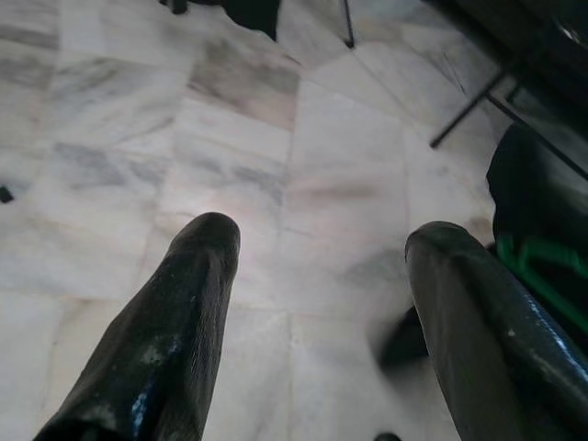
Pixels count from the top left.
**Question:** From the camera's point of view, how much farther is the spot at x=68, y=28 than the spot at x=412, y=250? Don't use digits.
**Answer:** eighty-eight centimetres

**Question:** Depth to the spot at x=65, y=55, please. Don't use digits.
**Answer:** ninety-three centimetres

**Question:** In terms of depth, which comes first from the camera: the spot at x=288, y=401 or the spot at x=364, y=261?
**Answer:** the spot at x=288, y=401

**Question:** The spot at x=15, y=368 is further than the spot at x=221, y=278 by how much? Don't use digits.
**Answer:** fifty-two centimetres

**Question:** Length of the straight line joining the spot at x=288, y=401 and the spot at x=221, y=278? Don't use digits.
**Answer:** sixty-six centimetres

**Question:** Find the real distance, not the image one, between the spot at x=364, y=261 and the spot at x=65, y=55. Don't use digits.
**Answer:** ninety-one centimetres

